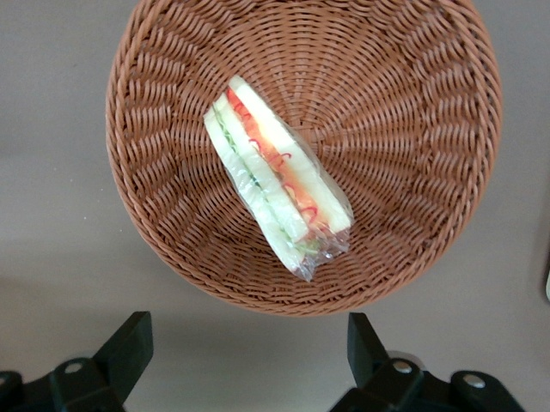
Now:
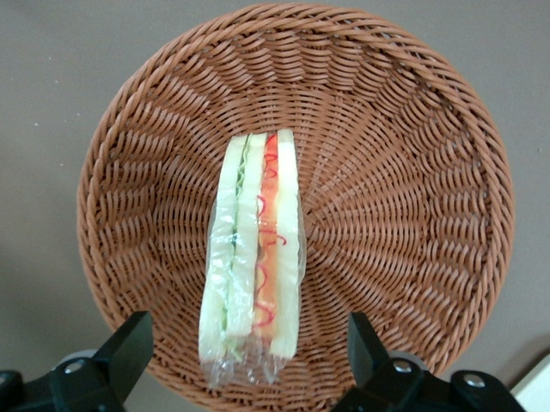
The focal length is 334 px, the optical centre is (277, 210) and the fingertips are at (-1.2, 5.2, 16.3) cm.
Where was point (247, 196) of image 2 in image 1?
[242, 146]
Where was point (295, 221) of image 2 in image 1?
[287, 136]
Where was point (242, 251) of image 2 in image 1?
[265, 184]
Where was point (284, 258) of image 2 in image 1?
[297, 165]
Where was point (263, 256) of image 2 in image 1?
[282, 176]
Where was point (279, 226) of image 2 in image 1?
[278, 147]
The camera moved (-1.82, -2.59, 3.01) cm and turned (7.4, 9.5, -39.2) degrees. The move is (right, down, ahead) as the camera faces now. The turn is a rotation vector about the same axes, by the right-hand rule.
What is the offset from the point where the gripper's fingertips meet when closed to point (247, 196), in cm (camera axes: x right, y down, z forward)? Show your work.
In image 1: (242, 146)
Lens distortion: small
Corrected for the turn = (242, 146) rotated by (-7.4, -9.5, 39.2) degrees = (225, 160)
Parallax in y = 160 - 196 = -36 px
Pixels from centre = 160 - 210 = -50 px
Depth = (focal length * move down - pixels from centre * move ahead) / parallax = (334 * (-2.59) - (-50) * 3.01) / (-36) = (-865.06 - (-150.5)) / (-36) = -714.56 / (-36) = 19.8 cm
Right of the camera = (x - centre x) * depth / focal length = (247 - 277) * 19.8 / 334 = -1.8 cm
Down from the camera = (y - centre y) * depth / focal length = (196 - 210) * 19.8 / 334 = -0.8 cm
From the fingertips = (right, down, depth) - fingertips = (-1.8, -0.8, 19.8) - (-1.2, 5.2, 16.3) = (-0.6, -6.0, 3.5) cm
Would the fingertips close on that exact spot? no
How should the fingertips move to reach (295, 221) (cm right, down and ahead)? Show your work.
In image 1: (287, 136)
Lens distortion: small
Corrected for the turn = (287, 136) rotated by (-7.4, -9.5, 39.2) degrees = (266, 182)
Parallax in y = 182 - 221 = -39 px
Pixels from centre = 182 - 210 = -28 px
Depth = (focal length * move down - pixels from centre * move ahead) / parallax = (334 * (-2.59) - (-28) * 3.01) / (-39) = (-865.06 - (-84.28)) / (-39) = -780.78 / (-39) = 20.0 cm
Right of the camera = (x - centre x) * depth / focal length = (295 - 277) * 20.0 / 334 = 1.1 cm
Down from the camera = (y - centre y) * depth / focal length = (221 - 210) * 20.0 / 334 = 0.7 cm
From the fingertips = (right, down, depth) - fingertips = (1.1, 0.7, 20.0) - (-1.2, 5.2, 16.3) = (2.3, -4.5, 3.7) cm
Would the fingertips close on that exact spot? no
